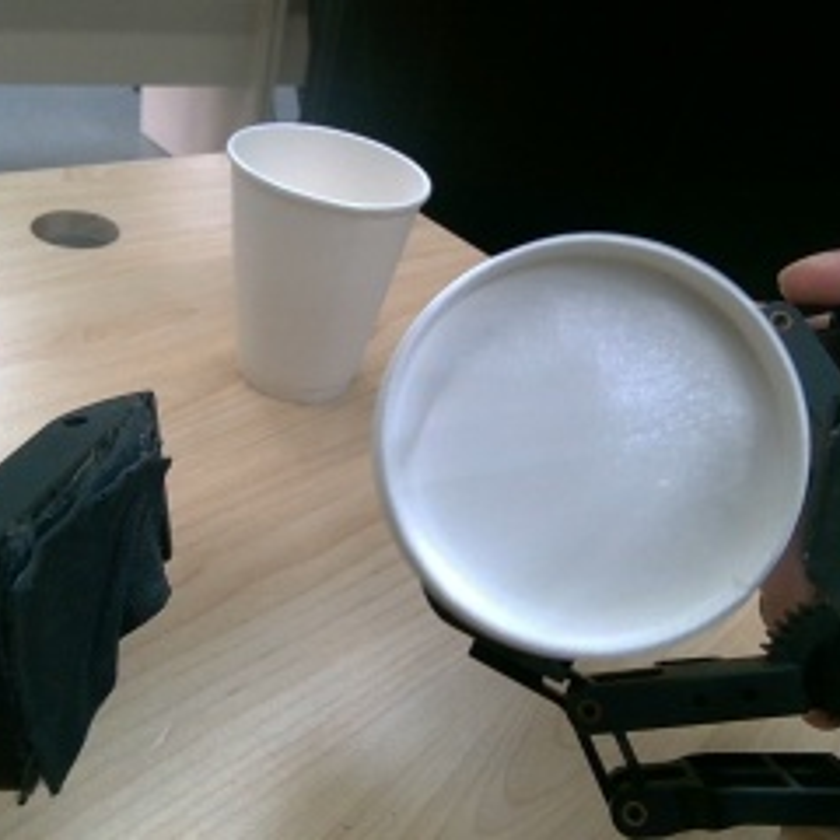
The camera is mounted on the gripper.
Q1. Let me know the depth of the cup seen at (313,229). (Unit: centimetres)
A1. 31 cm, roughly.

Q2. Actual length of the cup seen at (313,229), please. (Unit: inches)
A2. It's about 5 in long.

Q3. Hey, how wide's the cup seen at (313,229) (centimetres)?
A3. Somewhere near 7 cm.

